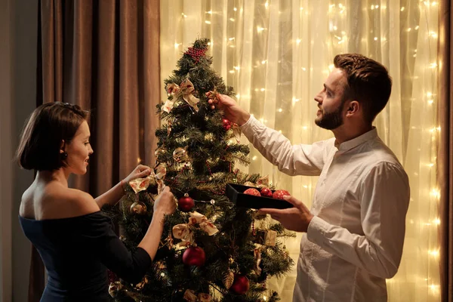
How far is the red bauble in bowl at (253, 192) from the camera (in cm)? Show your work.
Edge pixels: (243, 191), (261, 195)
True size ≈ 7.3 cm
Size in the image = √((261 − 243)² + (195 − 191)²) = 18 px
Focal length ≈ 420 px
Depth = focal length × true size / size in the image = 420 × 7.3 / 18 = 170.3 cm
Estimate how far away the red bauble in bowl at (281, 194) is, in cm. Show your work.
Edge pixels: (272, 194), (290, 194)
True size ≈ 7.4 cm
Size in the image = 290 − 272 = 18 px
Depth = focal length × true size / size in the image = 420 × 7.4 / 18 = 172.7 cm
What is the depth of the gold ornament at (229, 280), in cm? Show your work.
Edge pixels: (231, 270), (226, 288)
True size ≈ 8.1 cm
Size in the image = √((231 − 226)² + (288 − 270)²) = 19 px
Depth = focal length × true size / size in the image = 420 × 8.1 / 19 = 179.1 cm
